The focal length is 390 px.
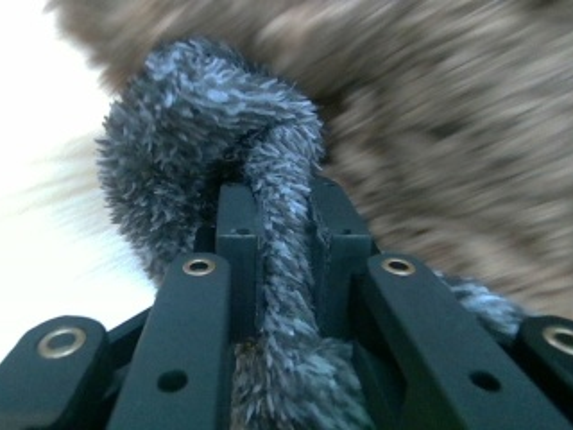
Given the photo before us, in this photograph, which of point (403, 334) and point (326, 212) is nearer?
point (403, 334)

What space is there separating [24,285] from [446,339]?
138 mm

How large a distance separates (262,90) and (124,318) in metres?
0.090

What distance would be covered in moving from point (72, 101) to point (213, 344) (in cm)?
15.9

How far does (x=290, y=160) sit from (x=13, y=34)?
0.175 m

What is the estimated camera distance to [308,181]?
0.344 ft

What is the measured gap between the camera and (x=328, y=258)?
0.273ft

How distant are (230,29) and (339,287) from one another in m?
0.081

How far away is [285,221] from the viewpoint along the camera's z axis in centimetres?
9.6

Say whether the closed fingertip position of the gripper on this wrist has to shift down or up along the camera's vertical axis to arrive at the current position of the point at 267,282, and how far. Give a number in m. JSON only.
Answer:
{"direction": "down", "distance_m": 0.020}

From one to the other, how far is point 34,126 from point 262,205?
127mm

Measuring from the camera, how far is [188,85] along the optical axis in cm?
9.9

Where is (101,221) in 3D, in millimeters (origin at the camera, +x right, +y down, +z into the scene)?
(-72, 2, 146)

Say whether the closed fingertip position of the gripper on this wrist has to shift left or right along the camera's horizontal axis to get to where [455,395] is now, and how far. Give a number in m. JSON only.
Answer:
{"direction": "right", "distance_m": 0.026}

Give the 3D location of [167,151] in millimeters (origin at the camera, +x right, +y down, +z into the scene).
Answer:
(-33, -17, 103)

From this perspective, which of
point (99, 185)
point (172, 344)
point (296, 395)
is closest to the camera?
point (172, 344)

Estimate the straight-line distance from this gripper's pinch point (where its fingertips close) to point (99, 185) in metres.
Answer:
0.085

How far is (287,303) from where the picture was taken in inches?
3.44

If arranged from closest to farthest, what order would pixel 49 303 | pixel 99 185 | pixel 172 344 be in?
1. pixel 172 344
2. pixel 49 303
3. pixel 99 185

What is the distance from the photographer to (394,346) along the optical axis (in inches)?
2.53

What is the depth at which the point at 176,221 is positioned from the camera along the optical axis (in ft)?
0.365

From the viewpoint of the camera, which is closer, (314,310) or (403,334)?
(403,334)

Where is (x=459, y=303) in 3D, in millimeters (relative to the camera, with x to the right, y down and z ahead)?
(28, 15, 67)

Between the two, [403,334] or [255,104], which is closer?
[403,334]

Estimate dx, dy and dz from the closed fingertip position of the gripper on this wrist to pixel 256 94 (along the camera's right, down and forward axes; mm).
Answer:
(-4, -29, 1)

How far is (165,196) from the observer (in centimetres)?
11.0

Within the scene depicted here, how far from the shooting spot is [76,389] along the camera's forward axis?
5.0cm
